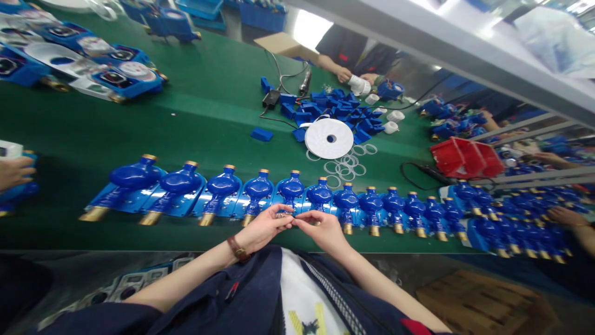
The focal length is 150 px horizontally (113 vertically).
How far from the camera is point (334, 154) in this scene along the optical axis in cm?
58.7

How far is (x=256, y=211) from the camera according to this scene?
1.198 ft

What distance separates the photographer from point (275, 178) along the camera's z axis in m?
0.51

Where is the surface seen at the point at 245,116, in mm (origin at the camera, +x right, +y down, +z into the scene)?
(-221, -280, 594)

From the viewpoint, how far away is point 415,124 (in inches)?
36.56

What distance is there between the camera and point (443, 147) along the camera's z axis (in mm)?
791

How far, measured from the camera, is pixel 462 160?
69.9 cm

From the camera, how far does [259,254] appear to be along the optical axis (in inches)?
10.42

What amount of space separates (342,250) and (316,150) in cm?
42.1

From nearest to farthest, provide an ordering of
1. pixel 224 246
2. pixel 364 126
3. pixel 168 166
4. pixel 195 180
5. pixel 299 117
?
pixel 224 246, pixel 195 180, pixel 168 166, pixel 299 117, pixel 364 126

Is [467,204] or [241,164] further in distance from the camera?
[467,204]

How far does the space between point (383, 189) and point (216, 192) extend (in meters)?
0.66

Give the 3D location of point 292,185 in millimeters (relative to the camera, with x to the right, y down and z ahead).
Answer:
(-24, 61, 412)

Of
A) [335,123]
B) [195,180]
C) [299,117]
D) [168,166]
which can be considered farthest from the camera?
[299,117]

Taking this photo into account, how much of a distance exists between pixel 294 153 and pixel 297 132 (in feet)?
0.38

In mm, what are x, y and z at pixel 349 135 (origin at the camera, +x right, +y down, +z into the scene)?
(193, -180, 590)

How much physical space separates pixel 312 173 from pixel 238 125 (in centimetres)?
36.7

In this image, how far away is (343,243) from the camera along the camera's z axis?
0.26m

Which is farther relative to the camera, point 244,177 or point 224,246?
point 244,177

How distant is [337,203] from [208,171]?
0.42 metres

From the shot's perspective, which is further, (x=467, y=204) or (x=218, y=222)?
(x=467, y=204)

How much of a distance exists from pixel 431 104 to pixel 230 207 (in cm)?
129.7

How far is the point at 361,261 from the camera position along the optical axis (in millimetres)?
248
